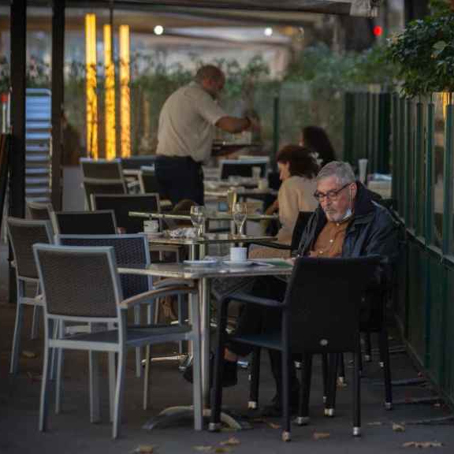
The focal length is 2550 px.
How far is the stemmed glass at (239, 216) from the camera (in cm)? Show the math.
Edge pixels: (239, 202), (239, 235)
True size ≈ 22.7 cm
Apparent size = 235 − 202 = 33 px
Depth = focal length × true size ÷ apparent size = 2550 × 22.7 ÷ 33 = 1754.1 cm
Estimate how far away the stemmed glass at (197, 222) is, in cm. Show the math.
Edge pixels: (196, 205), (200, 236)
True size ≈ 21.1 cm
Apparent size = √((200 − 196)² + (236 − 205)²) = 31 px
Depth = focal length × true size ÷ apparent size = 2550 × 21.1 ÷ 31 = 1735.6 cm
